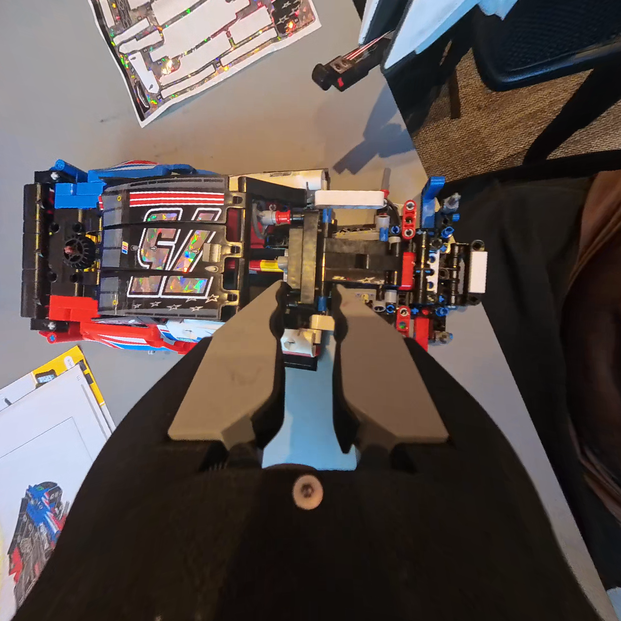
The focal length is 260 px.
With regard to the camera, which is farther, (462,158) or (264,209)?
(462,158)

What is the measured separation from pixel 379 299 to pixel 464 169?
912 millimetres

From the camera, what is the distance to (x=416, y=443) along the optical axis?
62 mm

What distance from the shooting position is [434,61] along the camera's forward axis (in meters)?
0.630

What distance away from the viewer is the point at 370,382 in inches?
3.03

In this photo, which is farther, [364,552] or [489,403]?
[489,403]

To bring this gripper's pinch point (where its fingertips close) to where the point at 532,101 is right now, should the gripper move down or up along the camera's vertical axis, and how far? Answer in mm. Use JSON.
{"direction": "up", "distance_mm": 613}

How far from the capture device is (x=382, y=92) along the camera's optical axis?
0.612ft

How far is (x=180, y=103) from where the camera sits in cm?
20.9

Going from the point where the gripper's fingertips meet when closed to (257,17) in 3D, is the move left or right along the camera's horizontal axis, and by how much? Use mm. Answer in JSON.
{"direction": "left", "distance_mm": 40}

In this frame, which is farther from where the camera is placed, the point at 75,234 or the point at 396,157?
the point at 396,157

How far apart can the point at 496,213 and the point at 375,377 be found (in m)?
0.271

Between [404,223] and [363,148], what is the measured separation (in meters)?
0.074

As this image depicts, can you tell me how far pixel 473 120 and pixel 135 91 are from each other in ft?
3.180

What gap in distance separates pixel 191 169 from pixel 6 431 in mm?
283

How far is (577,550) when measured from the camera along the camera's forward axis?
16.8 centimetres

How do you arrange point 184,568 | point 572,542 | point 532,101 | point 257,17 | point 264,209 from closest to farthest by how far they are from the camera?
point 184,568 → point 264,209 → point 572,542 → point 257,17 → point 532,101

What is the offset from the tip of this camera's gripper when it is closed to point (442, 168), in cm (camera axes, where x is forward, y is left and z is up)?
(67.0, -41.7, 43.4)

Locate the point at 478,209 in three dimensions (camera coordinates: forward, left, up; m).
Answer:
(0.269, -0.173, 0.104)

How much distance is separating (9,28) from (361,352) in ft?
1.358

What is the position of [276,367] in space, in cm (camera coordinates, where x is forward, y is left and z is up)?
(8.2, 1.1, -1.8)

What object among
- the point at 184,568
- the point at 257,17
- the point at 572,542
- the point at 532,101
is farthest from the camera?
the point at 532,101

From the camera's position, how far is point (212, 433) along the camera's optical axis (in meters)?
0.064

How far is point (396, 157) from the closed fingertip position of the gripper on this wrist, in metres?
0.117

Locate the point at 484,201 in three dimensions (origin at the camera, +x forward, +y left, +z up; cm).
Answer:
(27.3, -18.2, 11.5)

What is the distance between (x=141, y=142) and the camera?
21.3 centimetres

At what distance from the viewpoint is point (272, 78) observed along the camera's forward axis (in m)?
0.198
